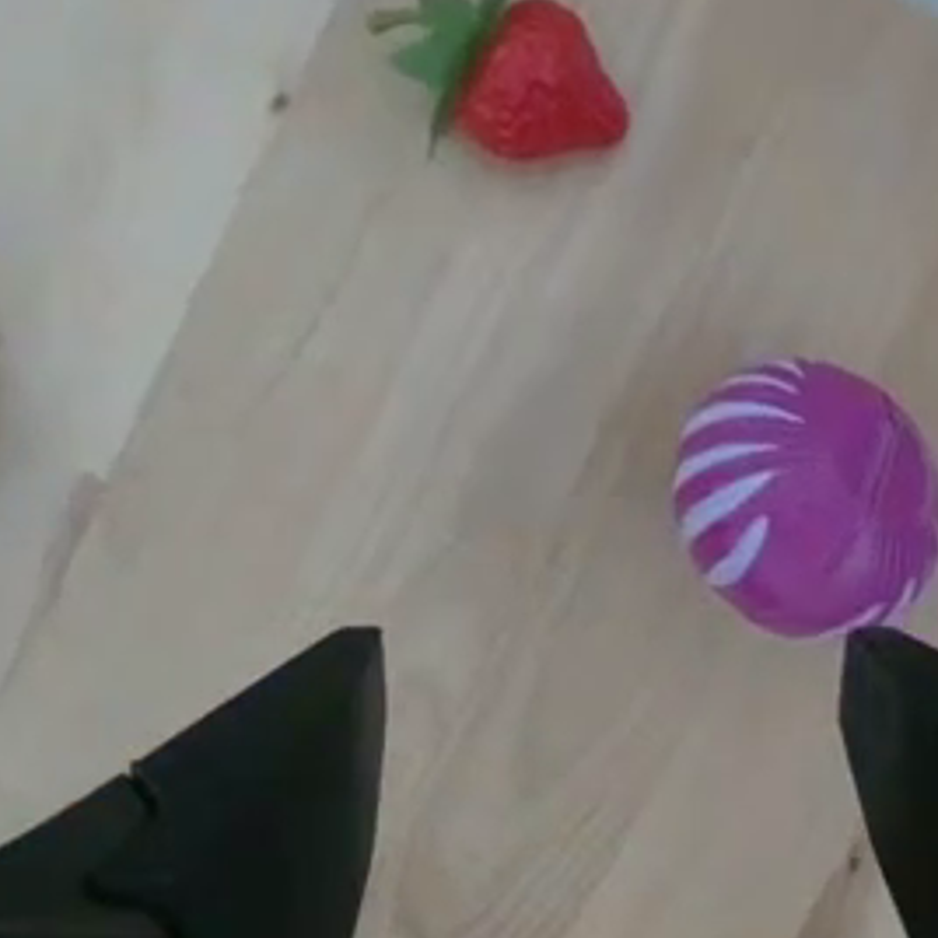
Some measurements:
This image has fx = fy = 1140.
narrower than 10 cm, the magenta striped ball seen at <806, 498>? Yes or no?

yes

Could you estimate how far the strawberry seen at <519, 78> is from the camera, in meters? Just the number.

0.216

